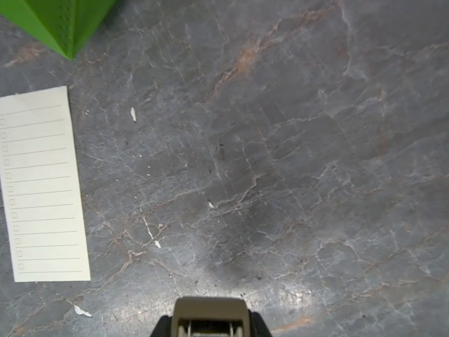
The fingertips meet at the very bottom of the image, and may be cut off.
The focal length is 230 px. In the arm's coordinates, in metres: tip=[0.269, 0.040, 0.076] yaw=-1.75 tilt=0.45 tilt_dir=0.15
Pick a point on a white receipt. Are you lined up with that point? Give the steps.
White receipt: pixel (33, 128)
Going straight down, the gripper lands at: (209, 325)
Error right in the image ≈ -0.149 m
Error up in the image ≈ 0.093 m
Image right, in the arm's axes = (cos(yaw), sin(yaw)) = (cos(-1.75), sin(-1.75)) = (-0.178, -0.984)
Image up, in the arm's axes = (-sin(yaw), cos(yaw)) = (0.984, -0.178)
Move = error right * image right + error up * image up = -0.149 * (-0.178, -0.984) + 0.093 * (0.984, -0.178) = (0.118, 0.130) m
New position = tip + move = (0.269, 0.040) + (0.118, 0.130) = (0.387, 0.170) m
Length of the move = sqrt(0.118^2 + 0.130^2) = 0.176 m
Lined up (within 0.02 m)? 0.176 >= 0.02, so no
